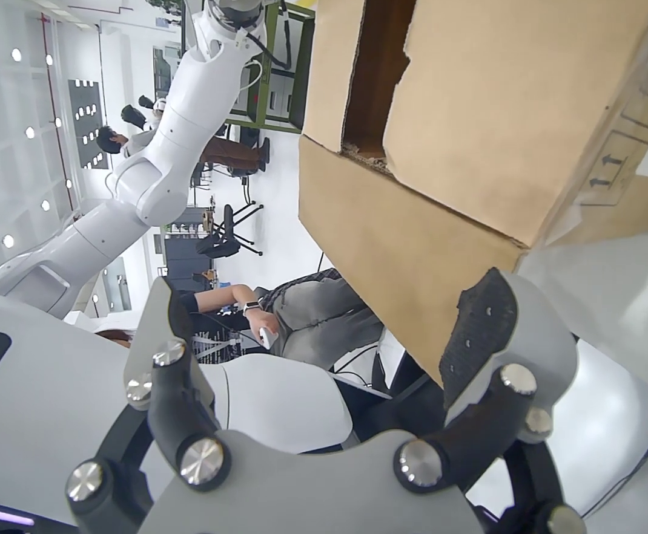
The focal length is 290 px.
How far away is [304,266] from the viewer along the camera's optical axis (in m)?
2.36

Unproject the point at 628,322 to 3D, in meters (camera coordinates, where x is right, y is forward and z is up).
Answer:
(0.243, 0.213, -0.045)

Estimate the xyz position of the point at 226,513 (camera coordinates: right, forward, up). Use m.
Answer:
(-0.018, 0.049, -0.044)

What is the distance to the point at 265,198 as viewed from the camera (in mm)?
3279

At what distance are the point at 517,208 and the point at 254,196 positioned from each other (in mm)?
3764

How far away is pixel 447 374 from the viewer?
0.299 ft

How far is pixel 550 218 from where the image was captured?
0.405 feet

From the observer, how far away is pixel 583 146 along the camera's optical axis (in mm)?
106

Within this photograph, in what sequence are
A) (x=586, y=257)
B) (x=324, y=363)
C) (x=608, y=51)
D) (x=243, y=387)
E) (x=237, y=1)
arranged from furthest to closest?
(x=324, y=363) > (x=243, y=387) > (x=237, y=1) > (x=586, y=257) > (x=608, y=51)

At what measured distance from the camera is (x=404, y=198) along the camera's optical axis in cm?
20.2

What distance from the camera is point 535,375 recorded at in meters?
0.07

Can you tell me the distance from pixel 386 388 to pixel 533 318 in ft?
2.85

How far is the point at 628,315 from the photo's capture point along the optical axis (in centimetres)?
21.2

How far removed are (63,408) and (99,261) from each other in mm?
298

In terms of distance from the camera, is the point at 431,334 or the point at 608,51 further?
the point at 431,334

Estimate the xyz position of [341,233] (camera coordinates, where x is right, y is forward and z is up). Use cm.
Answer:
(1.5, 29.9, 3.4)

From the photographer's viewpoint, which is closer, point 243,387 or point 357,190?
point 357,190

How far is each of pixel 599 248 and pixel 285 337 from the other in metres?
0.97

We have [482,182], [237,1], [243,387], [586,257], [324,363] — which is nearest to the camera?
[482,182]

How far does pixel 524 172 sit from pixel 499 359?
9.9 centimetres

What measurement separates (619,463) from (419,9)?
69.9 centimetres

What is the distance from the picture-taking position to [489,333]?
8.2cm

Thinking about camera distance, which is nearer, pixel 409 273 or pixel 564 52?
pixel 564 52
